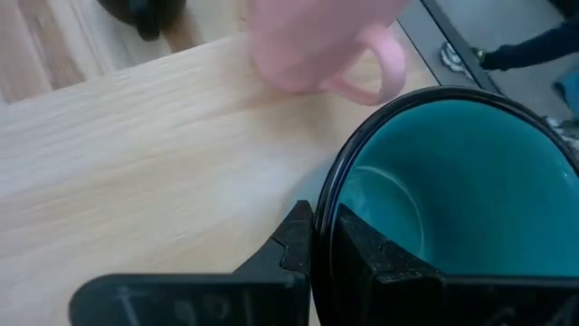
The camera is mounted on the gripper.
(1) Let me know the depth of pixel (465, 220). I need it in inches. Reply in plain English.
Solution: Seen from the camera, pixel (465, 220) lies at a depth of 5.8 inches.
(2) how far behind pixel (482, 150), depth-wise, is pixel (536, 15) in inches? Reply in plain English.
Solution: Along the viewing axis, pixel (536, 15) lies beyond pixel (482, 150) by 75.0 inches.
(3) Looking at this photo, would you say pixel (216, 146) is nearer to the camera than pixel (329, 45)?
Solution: No
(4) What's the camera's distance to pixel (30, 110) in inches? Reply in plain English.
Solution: The camera depth at pixel (30, 110) is 6.6 inches.
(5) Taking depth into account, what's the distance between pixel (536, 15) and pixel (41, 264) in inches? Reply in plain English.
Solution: The 3D distance between pixel (536, 15) and pixel (41, 264) comes to 112.2 inches.
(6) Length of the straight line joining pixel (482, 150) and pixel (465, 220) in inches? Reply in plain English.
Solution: Taking depth into account, pixel (482, 150) and pixel (465, 220) are 1.5 inches apart.
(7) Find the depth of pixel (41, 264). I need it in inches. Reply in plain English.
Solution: In camera coordinates, pixel (41, 264) has a depth of 5.9 inches.
